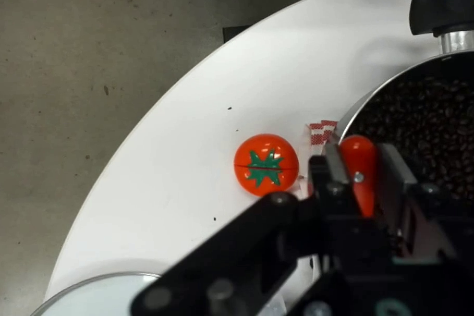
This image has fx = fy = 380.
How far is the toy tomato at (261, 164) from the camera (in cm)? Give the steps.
Physical span ≈ 5.8 cm
Opposite edges: (234, 171), (296, 156)
Span in pixels = √((296 - 234)² + (171 - 156)²) = 64 px
Depth = focal length · physical span / span in pixels = 380 · 5.8 / 64 = 34.4 cm
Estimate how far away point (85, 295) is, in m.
0.357
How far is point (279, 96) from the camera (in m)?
0.378
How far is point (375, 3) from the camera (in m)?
0.384
